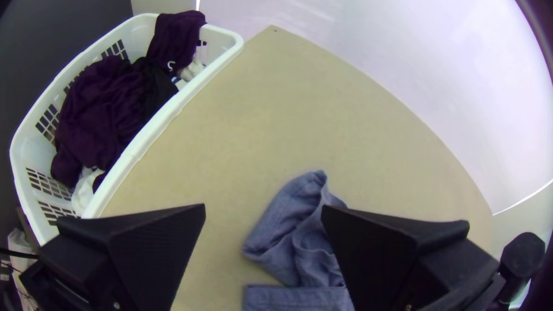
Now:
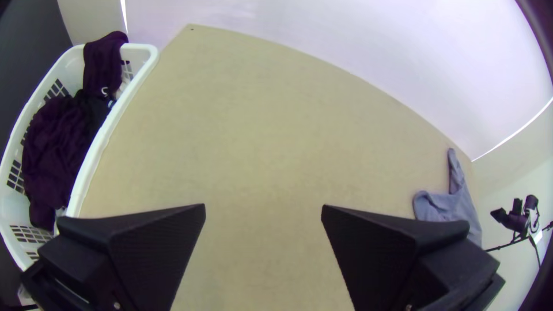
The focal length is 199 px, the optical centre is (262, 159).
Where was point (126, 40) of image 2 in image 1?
[205, 22]
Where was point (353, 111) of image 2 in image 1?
[409, 144]
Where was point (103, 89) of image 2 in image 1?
[170, 63]
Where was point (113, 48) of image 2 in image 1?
[194, 25]
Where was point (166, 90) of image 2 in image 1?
[250, 79]
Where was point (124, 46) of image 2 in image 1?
[206, 27]
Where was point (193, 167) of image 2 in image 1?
[272, 160]
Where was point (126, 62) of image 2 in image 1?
[203, 43]
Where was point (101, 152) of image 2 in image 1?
[170, 119]
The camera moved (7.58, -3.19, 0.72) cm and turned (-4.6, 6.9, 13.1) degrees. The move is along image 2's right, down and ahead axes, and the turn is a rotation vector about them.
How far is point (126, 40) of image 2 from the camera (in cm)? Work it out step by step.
Same point in image 1: (205, 22)
Lens distortion: too large to triangulate
Depth by eye: about 36.0 cm
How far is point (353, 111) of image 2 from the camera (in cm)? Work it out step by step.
Same point in image 1: (409, 144)
Lens distortion: too large to triangulate
Depth by eye: about 38.9 cm
